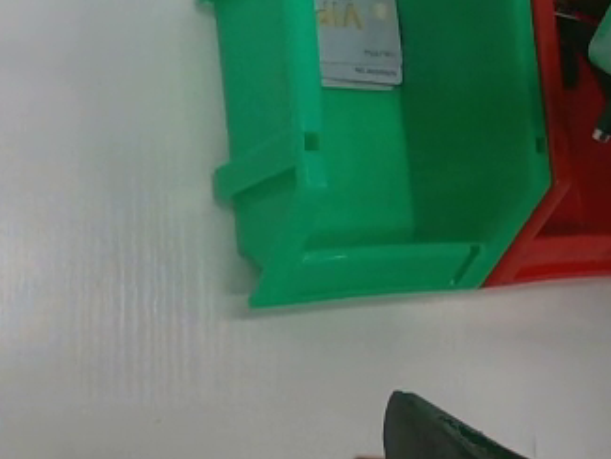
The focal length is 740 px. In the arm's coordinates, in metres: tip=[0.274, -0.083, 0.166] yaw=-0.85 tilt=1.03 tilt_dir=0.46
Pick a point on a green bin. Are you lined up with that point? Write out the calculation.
Green bin: pixel (393, 190)
Where the gripper would land if lowered vertically: (41, 389)
Gap right in the picture ~ 0.170 m
Gap up in the picture ~ 0.100 m
Picture right, in the arm's axes = (cos(yaw), sin(yaw)) = (cos(-0.85), sin(-0.85)) = (0.660, -0.751)
Picture up, in the arm's axes = (-sin(yaw), cos(yaw)) = (0.751, 0.660)
Move = gap right * picture right + gap up * picture up = 0.170 * (0.660, -0.751) + 0.100 * (0.751, 0.660) = (0.187, -0.062) m
New position = tip + move = (0.274, -0.083) + (0.187, -0.062) = (0.461, -0.145) m
Distance to move = sqrt(0.187**2 + (-0.062)**2) = 0.197 m
Lined up (within 0.02 m)? 0.197 >= 0.02, so no
